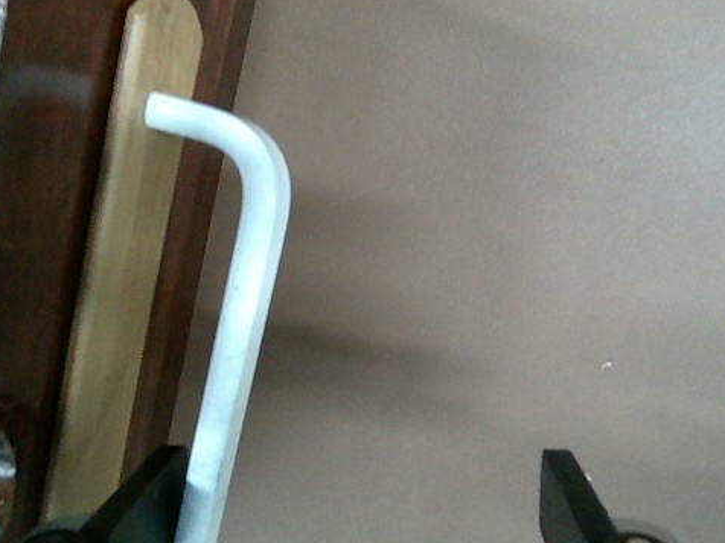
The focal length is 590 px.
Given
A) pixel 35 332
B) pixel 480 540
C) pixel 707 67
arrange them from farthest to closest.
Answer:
pixel 480 540 > pixel 707 67 > pixel 35 332

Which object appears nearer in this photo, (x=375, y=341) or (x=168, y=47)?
(x=168, y=47)

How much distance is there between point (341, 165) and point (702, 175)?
0.519 feet

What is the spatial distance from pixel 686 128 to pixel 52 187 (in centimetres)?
23.6

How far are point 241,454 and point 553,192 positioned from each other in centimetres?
19.7

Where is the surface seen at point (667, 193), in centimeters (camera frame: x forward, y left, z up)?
(24.5, -13.2, 3.4)

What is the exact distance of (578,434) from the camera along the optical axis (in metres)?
0.267

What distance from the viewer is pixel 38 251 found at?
127 mm

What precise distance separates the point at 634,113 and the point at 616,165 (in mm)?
23

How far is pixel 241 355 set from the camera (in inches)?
5.19

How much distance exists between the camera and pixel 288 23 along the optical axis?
0.267 m

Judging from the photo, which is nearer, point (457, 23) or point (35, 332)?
point (35, 332)

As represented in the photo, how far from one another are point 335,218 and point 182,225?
0.068m

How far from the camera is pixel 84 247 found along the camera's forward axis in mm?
140

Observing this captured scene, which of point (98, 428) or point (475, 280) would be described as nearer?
point (98, 428)

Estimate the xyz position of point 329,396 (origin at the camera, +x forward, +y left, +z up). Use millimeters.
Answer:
(288, 15, -60)

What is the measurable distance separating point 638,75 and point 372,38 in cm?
11.7

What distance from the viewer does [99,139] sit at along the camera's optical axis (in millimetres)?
137

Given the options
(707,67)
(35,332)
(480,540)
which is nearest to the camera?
(35,332)

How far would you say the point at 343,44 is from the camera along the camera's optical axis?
0.264m

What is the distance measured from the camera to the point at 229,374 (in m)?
0.133

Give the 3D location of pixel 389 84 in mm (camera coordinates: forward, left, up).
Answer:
(262, -12, 84)

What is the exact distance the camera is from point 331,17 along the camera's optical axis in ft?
0.863
